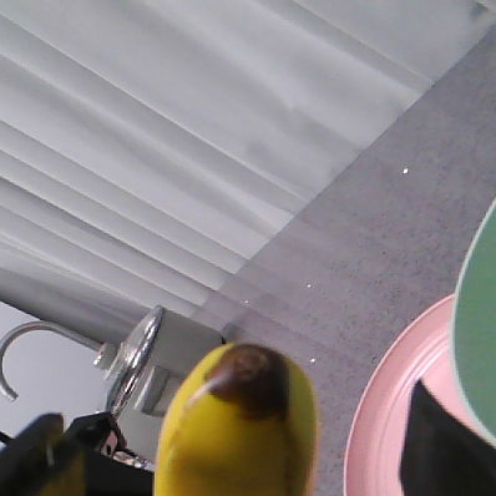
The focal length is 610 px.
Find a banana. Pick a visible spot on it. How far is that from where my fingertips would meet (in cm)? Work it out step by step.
Where the fingertips would meet: at (241, 453), depth ~ 11.7 cm
Banana: at (236, 449), depth ~ 12.2 cm
Ahead = object depth - fingertip depth = 12.2 - 11.7 = 0.5 cm
Right of the fingertips ~ -0.1 cm
Down from the fingertips ~ 0.1 cm
Distance = sqrt(ahead**2 + right**2 + down**2) = sqrt(0.5**2 + (-0.1)**2 + 0.1**2) = 0.5 cm
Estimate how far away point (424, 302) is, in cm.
54.3
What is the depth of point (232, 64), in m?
0.862
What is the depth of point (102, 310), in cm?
177.2
